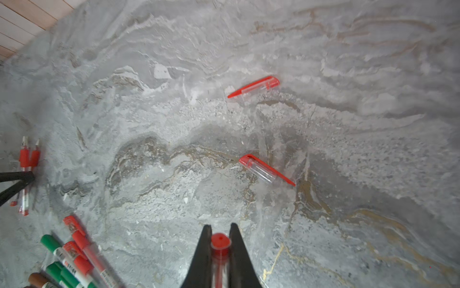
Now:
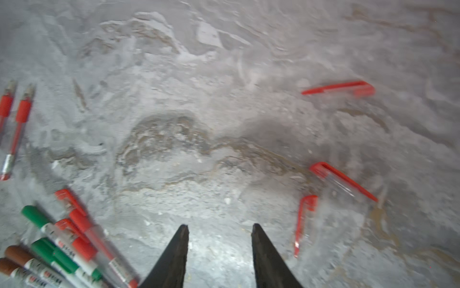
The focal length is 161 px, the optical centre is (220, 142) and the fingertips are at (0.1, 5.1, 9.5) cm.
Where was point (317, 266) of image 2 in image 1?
[264, 247]
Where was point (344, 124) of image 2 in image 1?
[265, 113]
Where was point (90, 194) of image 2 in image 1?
[88, 216]
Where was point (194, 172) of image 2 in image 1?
[159, 181]
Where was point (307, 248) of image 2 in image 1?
[253, 231]
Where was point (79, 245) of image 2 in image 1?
[79, 262]
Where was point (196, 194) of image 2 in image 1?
[162, 199]
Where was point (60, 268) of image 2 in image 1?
[65, 286]
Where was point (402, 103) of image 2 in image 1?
[306, 85]
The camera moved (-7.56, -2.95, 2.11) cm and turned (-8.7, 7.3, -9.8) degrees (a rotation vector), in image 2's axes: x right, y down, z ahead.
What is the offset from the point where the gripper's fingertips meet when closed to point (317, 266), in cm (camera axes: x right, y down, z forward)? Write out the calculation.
In image 1: (264, 247)
Lens distortion: small
Corrected for the turn = (264, 247) rotated by (8.7, -7.3, 9.8) degrees = (225, 217)
Parallax in x = 225 - 317 = -92 px
Pixels from centre = 225 - 220 = 5 px
Depth = (focal length * move right - pixels from centre * move ahead) / parallax = (161 * (-7.56) - 5 * 2.11) / (-92) = (-1217.16 - 10.55) / (-92) = -1227.71 / (-92) = 13.3 cm
Right of the camera ≈ 8.0 cm
Down from the camera ≈ 9.6 cm
From the fingertips = (right, down, depth) - fingertips = (8.0, 9.6, 13.3) - (0.1, 5.1, 9.5) = (7.9, 4.5, 3.8) cm
Would the fingertips close on that exact spot? no
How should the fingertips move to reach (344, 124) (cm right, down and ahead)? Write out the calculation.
In image 1: (265, 113)
Lens distortion: small
Corrected for the turn = (265, 113) rotated by (8.7, -7.3, 9.8) degrees = (251, 95)
Parallax in x = 251 - 344 = -93 px
Pixels from centre = 251 - 220 = 31 px
Depth = (focal length * move right - pixels from centre * move ahead) / parallax = (161 * (-7.56) - 31 * 2.11) / (-93) = (-1217.16 - 65.41) / (-93) = -1282.57 / (-93) = 13.8 cm
Right of the camera = (x - centre x) * depth / focal length = (344 - 220) * 13.8 / 161 = 10.6 cm
Down from the camera = (y - centre y) * depth / focal length = (124 - 142) * 13.8 / 161 = -1.5 cm
From the fingertips = (right, down, depth) - fingertips = (10.6, -1.5, 13.8) - (0.1, 5.1, 9.5) = (10.5, -6.6, 4.3) cm
Would the fingertips close on that exact spot? no
